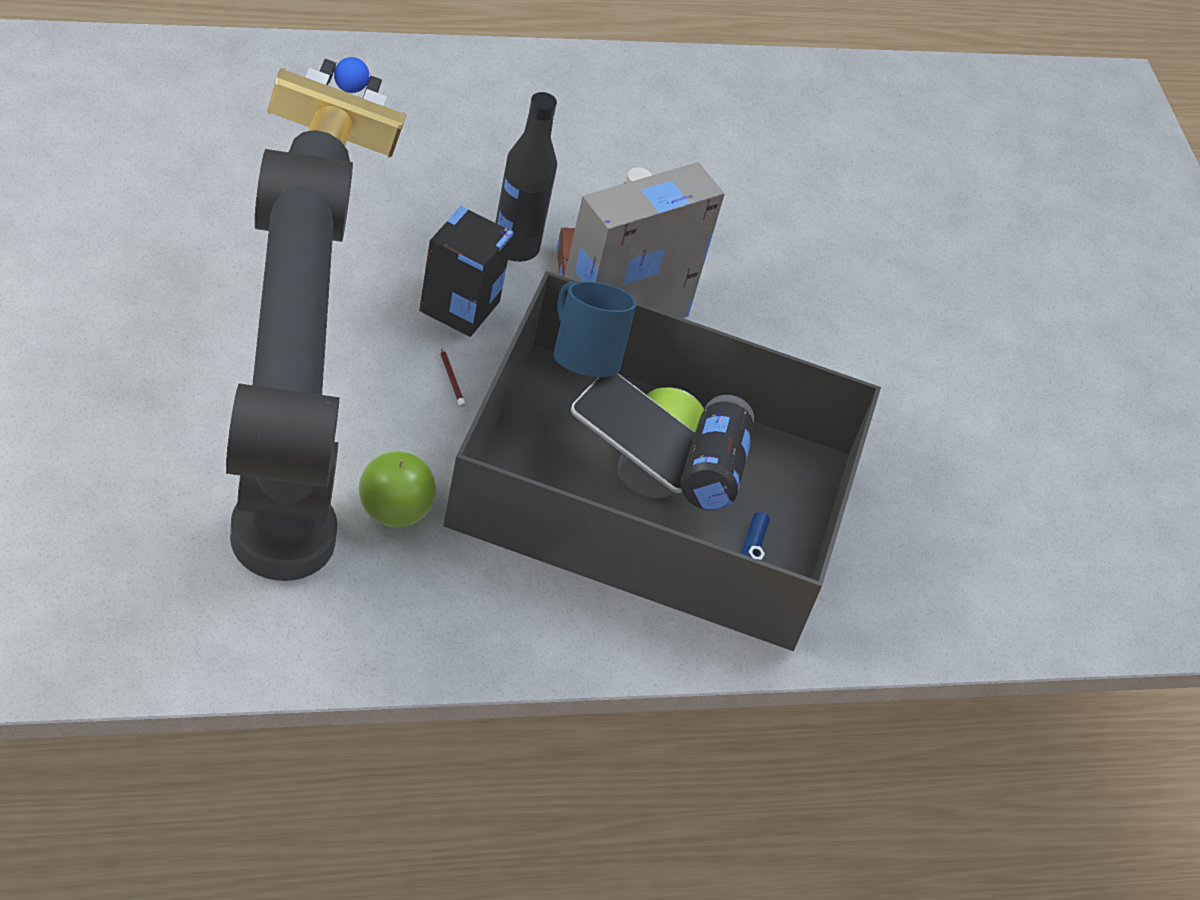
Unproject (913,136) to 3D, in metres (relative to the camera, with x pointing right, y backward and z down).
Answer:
(0.426, -2.737, -0.426)

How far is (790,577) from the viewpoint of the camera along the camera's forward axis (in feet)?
6.775

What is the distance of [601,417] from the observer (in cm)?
219.3

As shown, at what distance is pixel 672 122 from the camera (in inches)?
105.10

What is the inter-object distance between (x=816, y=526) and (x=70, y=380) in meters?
0.843

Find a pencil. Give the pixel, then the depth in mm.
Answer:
(452, 378), 2305 mm

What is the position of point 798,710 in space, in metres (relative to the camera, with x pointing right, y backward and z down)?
(0.288, -2.922, 0.378)

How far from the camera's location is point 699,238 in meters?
2.329

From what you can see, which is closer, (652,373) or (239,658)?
(239,658)

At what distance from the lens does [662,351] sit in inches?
91.02

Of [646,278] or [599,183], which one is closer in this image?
[646,278]

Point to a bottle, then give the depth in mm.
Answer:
(529, 180), 2352 mm

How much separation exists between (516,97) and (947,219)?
1.929 ft

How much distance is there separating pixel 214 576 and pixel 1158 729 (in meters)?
1.569

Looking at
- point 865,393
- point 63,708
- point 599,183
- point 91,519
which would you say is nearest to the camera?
point 63,708

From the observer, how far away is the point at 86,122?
2.480 metres

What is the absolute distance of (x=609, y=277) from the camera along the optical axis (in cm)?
229.0

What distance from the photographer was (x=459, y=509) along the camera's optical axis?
2148 millimetres

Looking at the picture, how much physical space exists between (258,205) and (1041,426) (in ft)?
3.217
